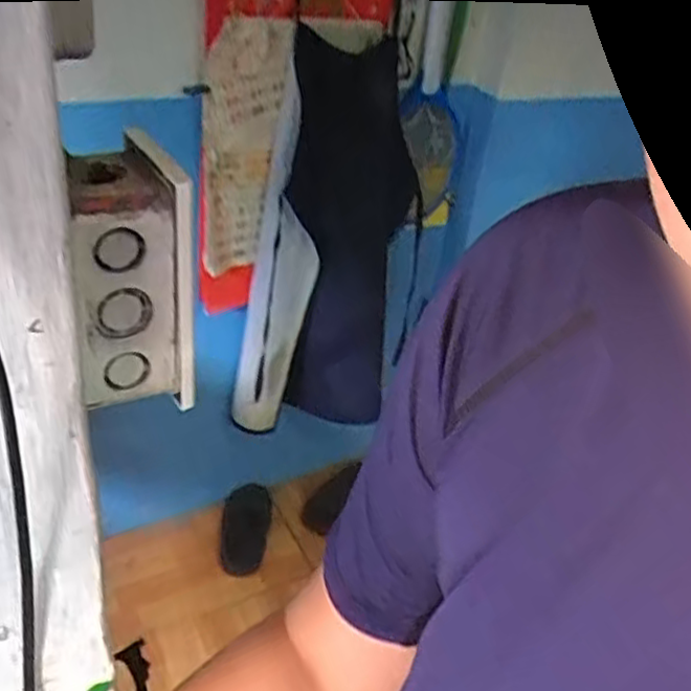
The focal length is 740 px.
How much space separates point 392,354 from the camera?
1666 mm

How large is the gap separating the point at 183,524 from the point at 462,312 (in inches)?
63.63

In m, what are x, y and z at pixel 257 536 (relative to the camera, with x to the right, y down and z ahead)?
(-0.219, 0.472, 1.824)

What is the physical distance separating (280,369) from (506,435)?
134.2 cm

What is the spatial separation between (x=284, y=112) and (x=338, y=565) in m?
1.074

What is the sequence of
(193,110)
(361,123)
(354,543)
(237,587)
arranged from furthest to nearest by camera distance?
(237,587) → (361,123) → (193,110) → (354,543)

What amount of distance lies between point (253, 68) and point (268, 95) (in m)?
0.051

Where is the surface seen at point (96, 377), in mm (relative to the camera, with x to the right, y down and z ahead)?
(-112, 14, 332)

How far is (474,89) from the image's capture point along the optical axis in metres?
1.480

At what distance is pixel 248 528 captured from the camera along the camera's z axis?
180.8cm

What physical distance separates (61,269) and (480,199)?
53.82 inches

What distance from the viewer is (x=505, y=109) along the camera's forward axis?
4.883 feet

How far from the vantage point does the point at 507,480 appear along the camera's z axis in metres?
0.243

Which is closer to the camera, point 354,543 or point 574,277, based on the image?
point 574,277

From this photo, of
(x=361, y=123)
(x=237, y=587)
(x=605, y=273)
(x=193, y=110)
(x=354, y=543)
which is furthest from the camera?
(x=237, y=587)

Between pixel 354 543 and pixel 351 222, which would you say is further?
pixel 351 222

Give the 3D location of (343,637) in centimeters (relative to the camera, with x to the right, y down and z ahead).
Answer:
(-0.1, 15.9, 40.4)

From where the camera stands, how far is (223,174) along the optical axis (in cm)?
131.3

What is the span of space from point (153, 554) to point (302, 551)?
346 millimetres

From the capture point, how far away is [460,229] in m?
1.625

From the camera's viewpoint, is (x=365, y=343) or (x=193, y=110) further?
(x=365, y=343)

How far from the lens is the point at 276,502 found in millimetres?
1854

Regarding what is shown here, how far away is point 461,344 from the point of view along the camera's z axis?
271 mm
